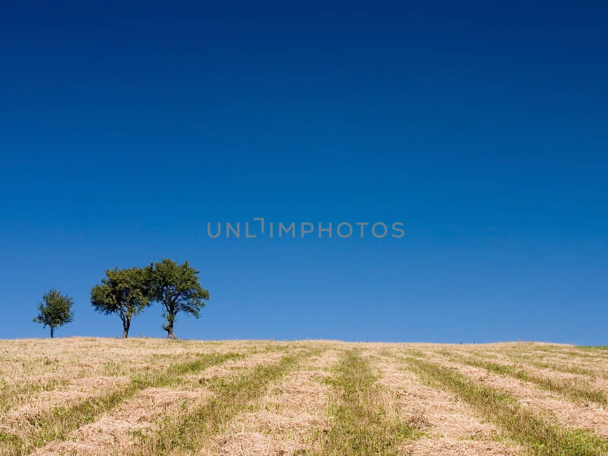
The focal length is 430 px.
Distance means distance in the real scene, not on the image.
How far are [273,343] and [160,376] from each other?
2606cm

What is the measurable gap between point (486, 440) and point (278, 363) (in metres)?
16.5

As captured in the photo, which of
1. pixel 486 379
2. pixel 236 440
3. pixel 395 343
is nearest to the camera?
pixel 236 440

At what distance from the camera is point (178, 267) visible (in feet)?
233

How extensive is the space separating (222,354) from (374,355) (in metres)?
12.6

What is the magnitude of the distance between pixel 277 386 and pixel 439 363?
15030 mm

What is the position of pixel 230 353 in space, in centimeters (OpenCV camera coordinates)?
(-517, 879, 3022)

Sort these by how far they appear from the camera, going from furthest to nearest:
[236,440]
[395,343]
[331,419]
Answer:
[395,343] > [331,419] > [236,440]

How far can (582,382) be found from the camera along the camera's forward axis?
20982 mm

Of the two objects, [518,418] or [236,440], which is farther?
[518,418]

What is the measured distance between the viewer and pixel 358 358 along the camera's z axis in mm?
31577

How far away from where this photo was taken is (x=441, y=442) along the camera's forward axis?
1046cm

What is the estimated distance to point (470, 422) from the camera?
12200 millimetres

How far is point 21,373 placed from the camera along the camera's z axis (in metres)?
19.4

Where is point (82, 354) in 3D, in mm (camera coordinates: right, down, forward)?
(-14587, 8351, 28509)

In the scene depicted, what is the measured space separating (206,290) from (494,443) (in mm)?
64728

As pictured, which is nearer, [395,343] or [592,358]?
[592,358]

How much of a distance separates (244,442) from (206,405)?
4379 mm

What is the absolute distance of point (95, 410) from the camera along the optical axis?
1342cm

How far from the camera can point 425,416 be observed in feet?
41.6

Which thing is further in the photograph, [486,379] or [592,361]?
[592,361]

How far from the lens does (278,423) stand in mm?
11687

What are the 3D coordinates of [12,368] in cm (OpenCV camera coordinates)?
(-1449, 699, 2148)
